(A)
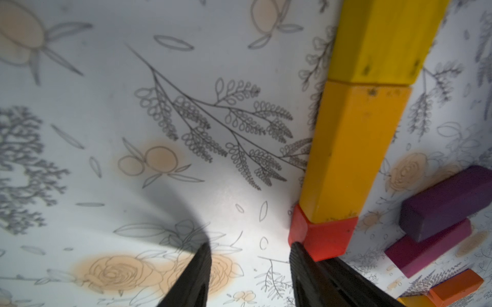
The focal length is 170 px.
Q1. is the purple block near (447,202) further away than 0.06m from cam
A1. yep

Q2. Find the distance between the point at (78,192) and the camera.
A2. 0.065m

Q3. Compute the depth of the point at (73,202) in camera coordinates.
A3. 0.066m

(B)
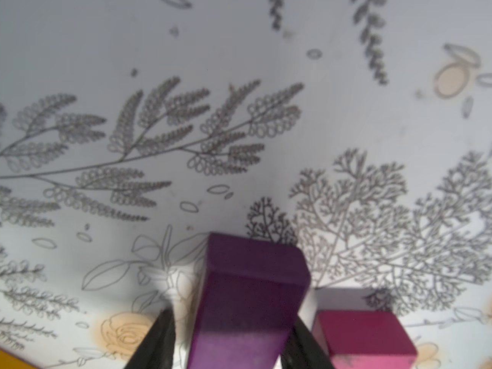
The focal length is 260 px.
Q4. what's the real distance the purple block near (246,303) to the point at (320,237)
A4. 0.029m

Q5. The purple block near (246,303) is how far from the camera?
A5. 0.077m

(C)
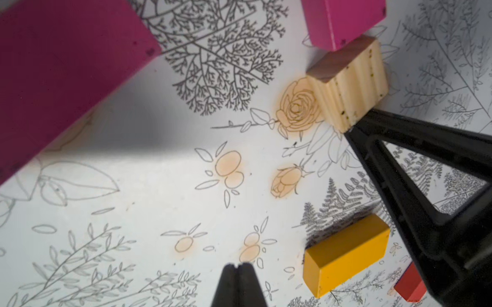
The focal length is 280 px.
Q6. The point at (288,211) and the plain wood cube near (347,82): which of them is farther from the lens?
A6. the point at (288,211)

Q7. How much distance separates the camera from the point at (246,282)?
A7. 0.089m

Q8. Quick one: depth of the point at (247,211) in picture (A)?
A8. 0.090m

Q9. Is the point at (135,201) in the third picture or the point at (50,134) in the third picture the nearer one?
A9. the point at (50,134) in the third picture

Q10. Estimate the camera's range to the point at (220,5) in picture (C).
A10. 0.093m

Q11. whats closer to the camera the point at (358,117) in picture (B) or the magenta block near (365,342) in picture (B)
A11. the point at (358,117) in picture (B)

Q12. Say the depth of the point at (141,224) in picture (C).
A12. 0.121m

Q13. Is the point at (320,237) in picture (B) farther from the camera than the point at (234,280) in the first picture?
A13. nope

